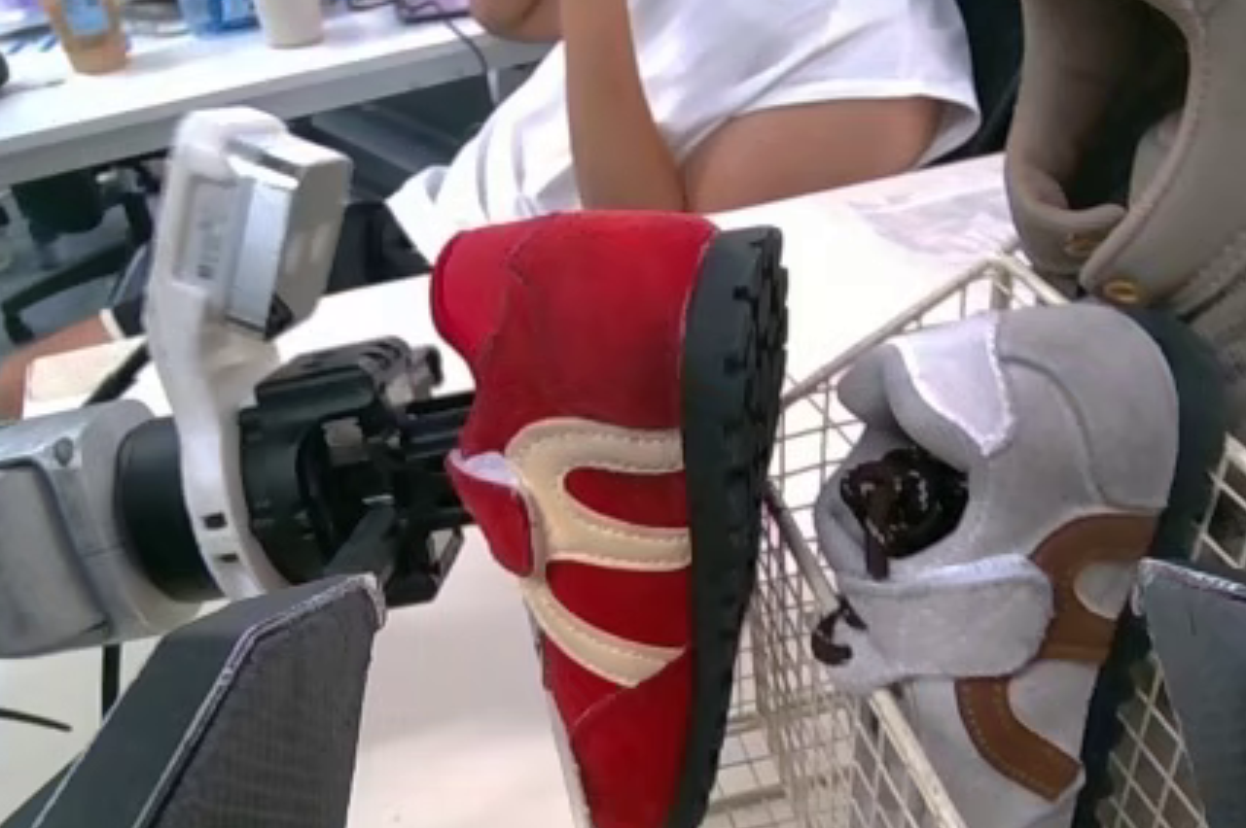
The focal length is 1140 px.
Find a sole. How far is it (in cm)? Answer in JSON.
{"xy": [733, 360], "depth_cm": 20.4}
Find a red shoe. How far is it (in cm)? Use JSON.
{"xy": [617, 333], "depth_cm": 21.0}
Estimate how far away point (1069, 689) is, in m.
0.23
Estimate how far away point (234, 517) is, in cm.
26.3
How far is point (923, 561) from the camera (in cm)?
21.8
